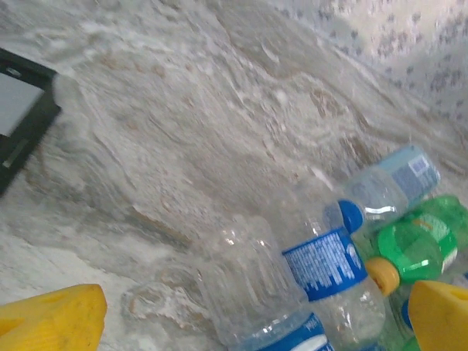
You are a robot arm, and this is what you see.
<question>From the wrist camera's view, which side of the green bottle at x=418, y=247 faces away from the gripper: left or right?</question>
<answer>right</answer>
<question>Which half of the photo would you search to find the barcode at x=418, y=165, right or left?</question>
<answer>right</answer>
